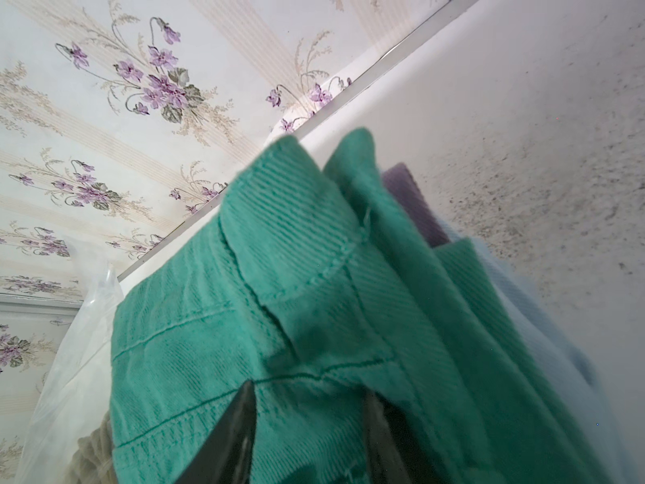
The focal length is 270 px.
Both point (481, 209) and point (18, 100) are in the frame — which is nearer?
point (481, 209)

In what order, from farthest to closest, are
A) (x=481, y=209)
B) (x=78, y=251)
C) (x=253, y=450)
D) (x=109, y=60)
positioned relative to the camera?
1. (x=78, y=251)
2. (x=109, y=60)
3. (x=481, y=209)
4. (x=253, y=450)

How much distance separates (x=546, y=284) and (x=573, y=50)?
5.41 inches

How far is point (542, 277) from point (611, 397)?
5.5 centimetres

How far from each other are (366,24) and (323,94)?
0.074 meters

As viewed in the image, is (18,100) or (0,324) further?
(0,324)

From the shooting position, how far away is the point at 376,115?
25.6cm

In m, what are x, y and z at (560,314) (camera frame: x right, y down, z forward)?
(0.123, 0.035, 0.150)

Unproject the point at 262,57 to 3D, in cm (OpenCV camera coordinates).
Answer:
(-6.3, -17.9, 27.7)

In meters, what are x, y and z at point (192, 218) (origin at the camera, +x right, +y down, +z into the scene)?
(-0.229, -0.039, 0.463)

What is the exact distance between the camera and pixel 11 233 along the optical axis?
1.464 feet

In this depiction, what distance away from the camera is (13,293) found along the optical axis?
622mm

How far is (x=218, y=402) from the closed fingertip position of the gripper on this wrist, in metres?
0.037

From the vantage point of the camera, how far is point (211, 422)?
0.337 feet

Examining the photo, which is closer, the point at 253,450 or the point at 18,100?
the point at 253,450

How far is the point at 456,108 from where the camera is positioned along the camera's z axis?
0.212 metres

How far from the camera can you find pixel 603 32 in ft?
0.561

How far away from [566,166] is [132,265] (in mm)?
696

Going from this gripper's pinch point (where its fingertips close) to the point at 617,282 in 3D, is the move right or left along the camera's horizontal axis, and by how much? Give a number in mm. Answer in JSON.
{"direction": "right", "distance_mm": 148}

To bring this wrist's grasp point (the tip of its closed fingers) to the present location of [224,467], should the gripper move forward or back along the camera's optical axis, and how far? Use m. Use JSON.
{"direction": "back", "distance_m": 0.033}

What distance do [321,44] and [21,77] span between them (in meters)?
0.306

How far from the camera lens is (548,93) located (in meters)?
0.179

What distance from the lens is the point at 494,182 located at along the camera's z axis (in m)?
0.184

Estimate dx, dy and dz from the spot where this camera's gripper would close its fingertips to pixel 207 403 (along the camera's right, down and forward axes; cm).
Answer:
(-4.0, 1.0, 1.0)

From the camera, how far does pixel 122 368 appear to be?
0.420 ft

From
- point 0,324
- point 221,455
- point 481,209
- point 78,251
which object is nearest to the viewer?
point 221,455
